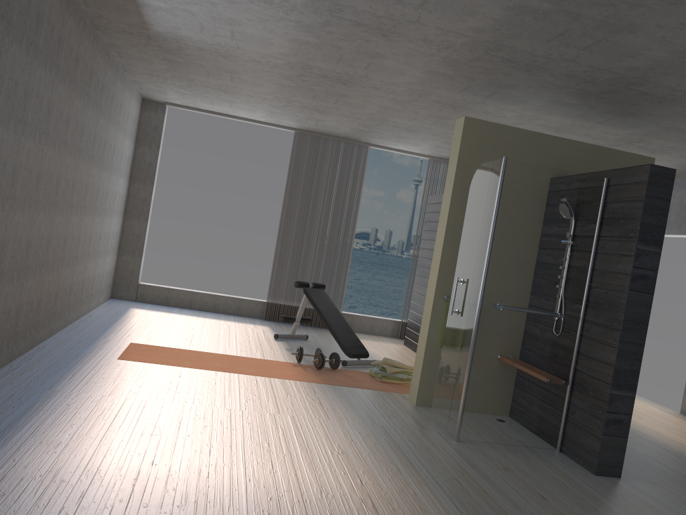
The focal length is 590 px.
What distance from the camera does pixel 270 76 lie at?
580 centimetres

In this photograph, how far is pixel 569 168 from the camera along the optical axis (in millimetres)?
5265

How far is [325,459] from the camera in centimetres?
352

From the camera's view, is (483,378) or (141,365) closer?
(483,378)

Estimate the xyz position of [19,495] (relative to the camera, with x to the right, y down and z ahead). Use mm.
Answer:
(-1367, 1002, 2508)

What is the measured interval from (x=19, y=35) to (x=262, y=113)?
4284mm

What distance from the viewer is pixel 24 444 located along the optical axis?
3.02m

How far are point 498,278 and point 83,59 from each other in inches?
151

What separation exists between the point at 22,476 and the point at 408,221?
3618 centimetres

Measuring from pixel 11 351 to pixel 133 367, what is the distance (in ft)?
2.93

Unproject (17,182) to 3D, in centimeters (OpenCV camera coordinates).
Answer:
(-216, -50, 394)

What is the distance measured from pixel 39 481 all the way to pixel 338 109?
5066 mm

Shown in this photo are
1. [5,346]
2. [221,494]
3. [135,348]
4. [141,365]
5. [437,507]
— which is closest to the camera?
[221,494]

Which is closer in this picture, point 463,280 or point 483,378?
point 483,378

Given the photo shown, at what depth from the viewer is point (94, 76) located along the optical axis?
5.43m

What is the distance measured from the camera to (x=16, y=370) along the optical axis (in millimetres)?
4224

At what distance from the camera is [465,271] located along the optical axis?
4594 mm

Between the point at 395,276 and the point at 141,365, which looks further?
the point at 395,276

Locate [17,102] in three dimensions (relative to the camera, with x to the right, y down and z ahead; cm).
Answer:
(-204, -97, 372)

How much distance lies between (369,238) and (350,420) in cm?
3483

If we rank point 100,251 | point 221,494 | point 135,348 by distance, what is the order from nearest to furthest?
point 221,494 → point 135,348 → point 100,251

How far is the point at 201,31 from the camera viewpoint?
15.7ft

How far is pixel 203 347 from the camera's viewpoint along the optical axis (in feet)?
19.9
